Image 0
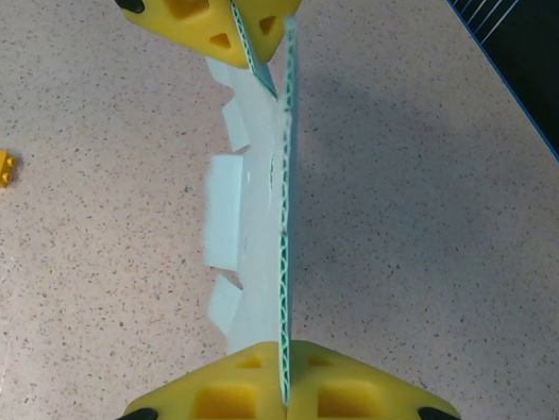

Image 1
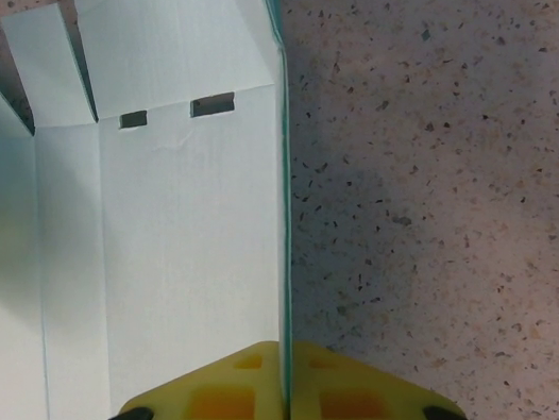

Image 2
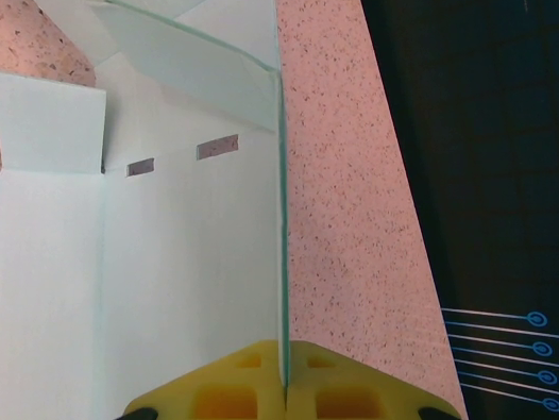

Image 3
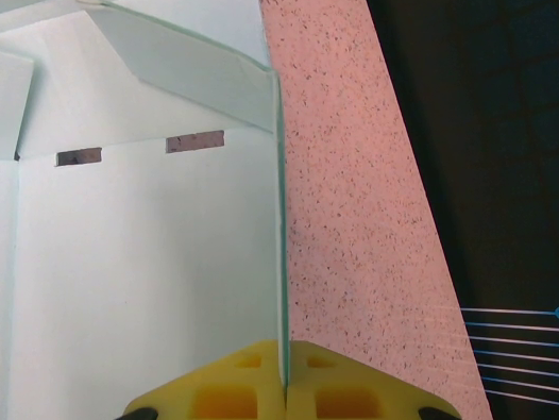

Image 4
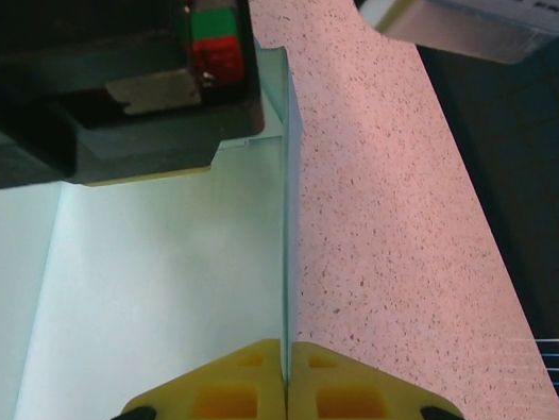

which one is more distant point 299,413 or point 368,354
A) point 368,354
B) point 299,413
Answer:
A
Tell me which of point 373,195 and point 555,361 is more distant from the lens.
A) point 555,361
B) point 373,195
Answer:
A
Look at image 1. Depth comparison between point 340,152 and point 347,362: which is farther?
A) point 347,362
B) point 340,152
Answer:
B
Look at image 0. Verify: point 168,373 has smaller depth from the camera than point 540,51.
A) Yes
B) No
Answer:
A
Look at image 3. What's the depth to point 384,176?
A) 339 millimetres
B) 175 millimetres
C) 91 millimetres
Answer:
A
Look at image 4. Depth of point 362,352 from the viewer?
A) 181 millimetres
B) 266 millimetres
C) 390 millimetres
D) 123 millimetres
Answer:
B
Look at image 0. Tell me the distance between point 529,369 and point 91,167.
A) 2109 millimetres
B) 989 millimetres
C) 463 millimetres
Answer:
C
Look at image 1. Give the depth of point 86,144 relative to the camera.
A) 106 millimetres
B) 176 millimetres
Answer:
B
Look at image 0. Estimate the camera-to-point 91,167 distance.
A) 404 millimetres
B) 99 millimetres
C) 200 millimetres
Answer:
A
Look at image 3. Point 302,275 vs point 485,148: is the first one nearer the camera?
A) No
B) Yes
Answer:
B
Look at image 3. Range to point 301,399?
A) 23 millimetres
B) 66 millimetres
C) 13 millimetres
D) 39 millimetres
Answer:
B
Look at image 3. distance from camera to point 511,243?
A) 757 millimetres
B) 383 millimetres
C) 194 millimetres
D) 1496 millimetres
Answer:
B
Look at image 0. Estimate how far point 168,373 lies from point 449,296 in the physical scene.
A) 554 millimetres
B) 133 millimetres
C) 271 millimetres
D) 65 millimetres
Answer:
C
